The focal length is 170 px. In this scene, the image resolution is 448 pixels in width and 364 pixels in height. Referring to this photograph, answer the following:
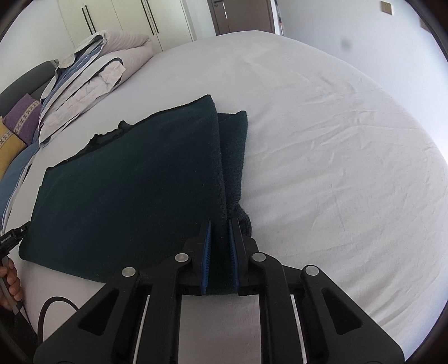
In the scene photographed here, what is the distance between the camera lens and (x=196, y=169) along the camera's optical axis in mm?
164

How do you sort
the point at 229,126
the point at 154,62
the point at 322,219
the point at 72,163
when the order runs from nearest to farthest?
the point at 322,219
the point at 229,126
the point at 72,163
the point at 154,62

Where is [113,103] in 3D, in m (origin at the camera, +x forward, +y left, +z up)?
(0.432, 0.335, 0.253)

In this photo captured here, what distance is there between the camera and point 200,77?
1.165ft

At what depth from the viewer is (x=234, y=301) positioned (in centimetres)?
9.9

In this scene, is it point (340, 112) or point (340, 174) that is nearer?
point (340, 174)

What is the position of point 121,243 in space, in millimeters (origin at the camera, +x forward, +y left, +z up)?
(142, 95, -59)

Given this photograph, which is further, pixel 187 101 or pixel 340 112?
pixel 187 101

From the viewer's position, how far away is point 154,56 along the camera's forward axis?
916mm

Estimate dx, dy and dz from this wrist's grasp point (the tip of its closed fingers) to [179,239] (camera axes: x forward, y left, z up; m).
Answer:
(0.004, 0.034, -0.009)

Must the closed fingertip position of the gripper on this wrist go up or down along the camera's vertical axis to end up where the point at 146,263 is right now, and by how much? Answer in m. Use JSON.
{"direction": "down", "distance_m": 0.032}

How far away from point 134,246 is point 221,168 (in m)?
0.109

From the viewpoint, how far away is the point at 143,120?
0.264 m

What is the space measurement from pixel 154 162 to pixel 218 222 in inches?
4.20

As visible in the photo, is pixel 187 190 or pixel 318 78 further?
pixel 318 78

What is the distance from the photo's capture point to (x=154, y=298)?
0.051m

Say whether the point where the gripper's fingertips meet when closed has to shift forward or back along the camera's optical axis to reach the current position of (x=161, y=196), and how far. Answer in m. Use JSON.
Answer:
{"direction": "forward", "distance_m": 0.031}

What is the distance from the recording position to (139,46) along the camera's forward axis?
82.1 centimetres

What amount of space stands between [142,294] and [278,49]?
0.635 meters

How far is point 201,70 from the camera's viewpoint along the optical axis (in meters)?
0.397

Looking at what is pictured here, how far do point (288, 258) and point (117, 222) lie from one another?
0.162 meters

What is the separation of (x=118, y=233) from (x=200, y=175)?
0.102 meters

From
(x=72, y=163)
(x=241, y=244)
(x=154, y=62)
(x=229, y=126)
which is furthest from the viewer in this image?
(x=154, y=62)

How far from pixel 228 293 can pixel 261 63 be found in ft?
1.450

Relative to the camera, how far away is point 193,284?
6.5 cm

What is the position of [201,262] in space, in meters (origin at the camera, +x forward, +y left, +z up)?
(0.077, 0.008, -0.038)

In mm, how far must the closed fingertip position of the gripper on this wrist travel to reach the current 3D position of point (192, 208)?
33
